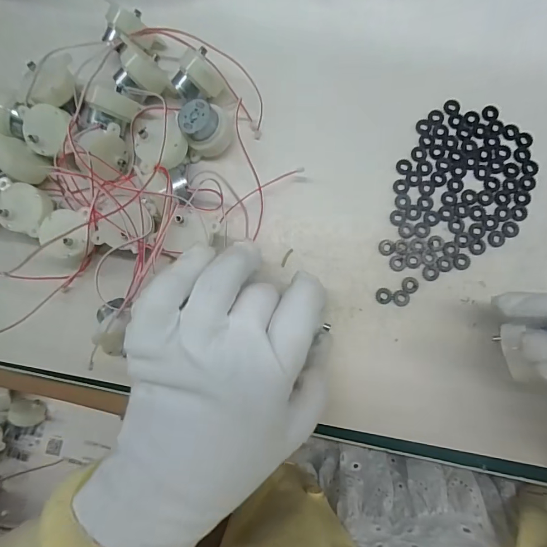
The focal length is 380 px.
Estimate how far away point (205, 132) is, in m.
0.239
